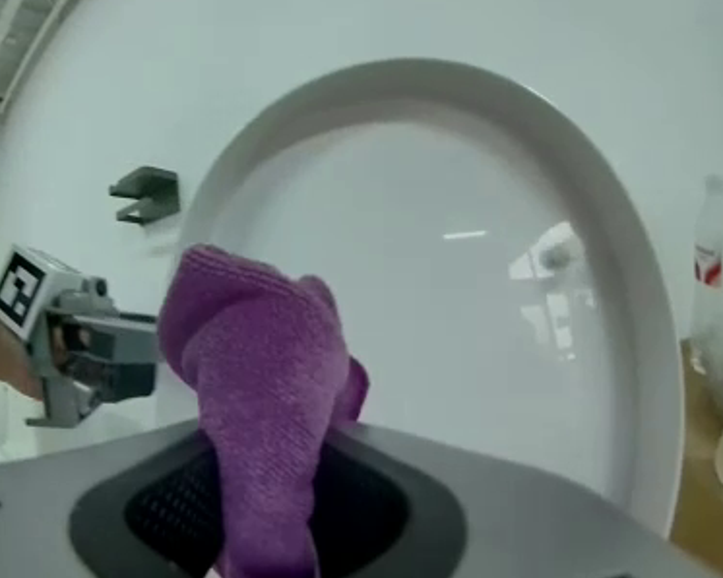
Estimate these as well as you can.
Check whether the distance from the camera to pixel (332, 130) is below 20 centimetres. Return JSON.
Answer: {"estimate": false}
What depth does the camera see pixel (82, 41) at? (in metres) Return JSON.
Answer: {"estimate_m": 0.627}
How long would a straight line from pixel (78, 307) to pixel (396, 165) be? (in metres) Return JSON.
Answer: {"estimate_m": 0.308}
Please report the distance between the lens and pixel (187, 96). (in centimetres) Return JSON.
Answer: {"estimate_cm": 52.6}
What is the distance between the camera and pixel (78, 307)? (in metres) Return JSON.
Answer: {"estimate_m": 0.173}
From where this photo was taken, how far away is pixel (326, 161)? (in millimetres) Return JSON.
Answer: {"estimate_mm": 254}
